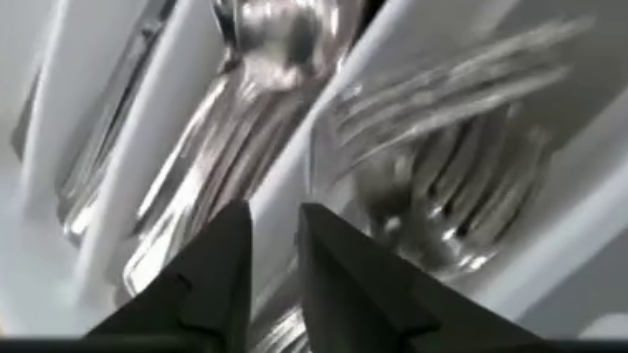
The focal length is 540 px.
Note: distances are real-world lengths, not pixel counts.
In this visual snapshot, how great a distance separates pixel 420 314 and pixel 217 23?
0.13 meters

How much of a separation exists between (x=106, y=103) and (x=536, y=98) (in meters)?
0.17

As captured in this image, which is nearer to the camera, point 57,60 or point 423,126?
point 423,126

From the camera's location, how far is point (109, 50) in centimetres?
22.1

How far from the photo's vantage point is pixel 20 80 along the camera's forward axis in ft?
0.88

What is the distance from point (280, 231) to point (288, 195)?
0.02m

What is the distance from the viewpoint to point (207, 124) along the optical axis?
186 mm

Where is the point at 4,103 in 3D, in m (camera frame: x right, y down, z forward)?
(-0.171, -0.040, 0.271)

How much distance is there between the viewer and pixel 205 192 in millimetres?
195

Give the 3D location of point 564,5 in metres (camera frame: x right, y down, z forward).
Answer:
(0.061, -0.043, 0.140)

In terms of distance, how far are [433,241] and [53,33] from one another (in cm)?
16.6

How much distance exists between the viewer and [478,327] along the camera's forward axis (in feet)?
0.21

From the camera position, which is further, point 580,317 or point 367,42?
point 580,317

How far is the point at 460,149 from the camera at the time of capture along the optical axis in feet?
0.48

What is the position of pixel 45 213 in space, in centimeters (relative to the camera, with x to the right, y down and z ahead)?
(-14.2, 2.0, 26.7)

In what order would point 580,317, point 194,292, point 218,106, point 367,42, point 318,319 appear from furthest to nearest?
1. point 218,106
2. point 580,317
3. point 367,42
4. point 318,319
5. point 194,292

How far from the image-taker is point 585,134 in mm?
147

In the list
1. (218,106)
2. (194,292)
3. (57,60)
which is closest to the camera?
(194,292)

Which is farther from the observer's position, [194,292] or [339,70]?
[339,70]

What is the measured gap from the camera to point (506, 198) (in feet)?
0.47

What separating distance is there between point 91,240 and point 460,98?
16.5 centimetres

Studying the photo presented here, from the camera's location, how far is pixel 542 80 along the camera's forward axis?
146 millimetres
